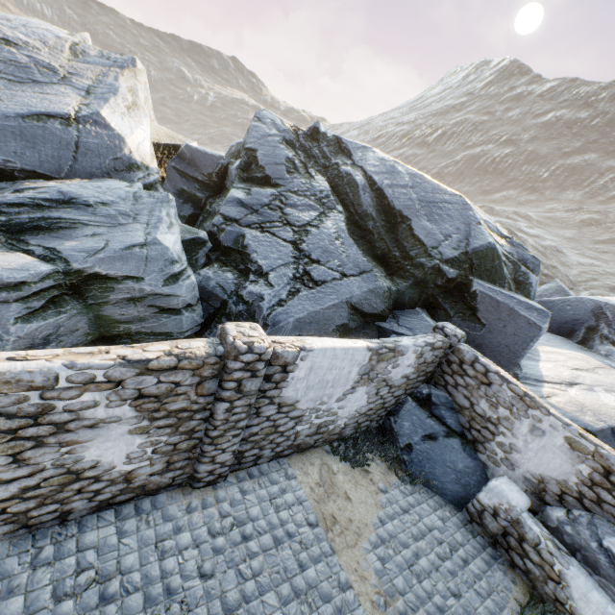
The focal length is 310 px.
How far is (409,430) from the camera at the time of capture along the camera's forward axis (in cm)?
798

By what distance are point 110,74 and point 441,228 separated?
568 inches

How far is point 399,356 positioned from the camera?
7074mm

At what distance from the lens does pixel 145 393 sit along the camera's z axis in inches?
162

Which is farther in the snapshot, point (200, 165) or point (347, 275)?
point (200, 165)

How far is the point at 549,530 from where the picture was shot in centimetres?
635

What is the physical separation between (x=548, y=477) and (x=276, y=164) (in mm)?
12415

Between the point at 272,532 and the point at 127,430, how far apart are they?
3160 millimetres

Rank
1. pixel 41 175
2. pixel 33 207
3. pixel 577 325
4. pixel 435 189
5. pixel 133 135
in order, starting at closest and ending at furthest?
1. pixel 33 207
2. pixel 41 175
3. pixel 133 135
4. pixel 435 189
5. pixel 577 325

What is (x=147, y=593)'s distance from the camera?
13.9 feet

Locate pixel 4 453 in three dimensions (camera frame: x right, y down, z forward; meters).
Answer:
(-3.53, 1.69, 3.58)

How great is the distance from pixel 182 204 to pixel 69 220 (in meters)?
7.50

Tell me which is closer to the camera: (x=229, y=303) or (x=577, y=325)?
(x=229, y=303)

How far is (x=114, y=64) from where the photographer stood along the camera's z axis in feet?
43.0

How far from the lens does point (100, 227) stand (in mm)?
7590

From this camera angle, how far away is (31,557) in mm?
4156

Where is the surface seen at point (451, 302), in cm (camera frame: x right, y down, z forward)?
(479, -18, 1025)

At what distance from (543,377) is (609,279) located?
31.8 meters

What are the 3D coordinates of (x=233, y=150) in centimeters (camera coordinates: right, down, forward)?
(-391, -824, 1612)

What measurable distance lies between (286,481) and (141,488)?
8.91ft

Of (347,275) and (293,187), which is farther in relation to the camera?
(293,187)

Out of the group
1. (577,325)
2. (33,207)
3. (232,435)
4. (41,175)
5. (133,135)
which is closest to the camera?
(232,435)

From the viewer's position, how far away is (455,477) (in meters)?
7.51
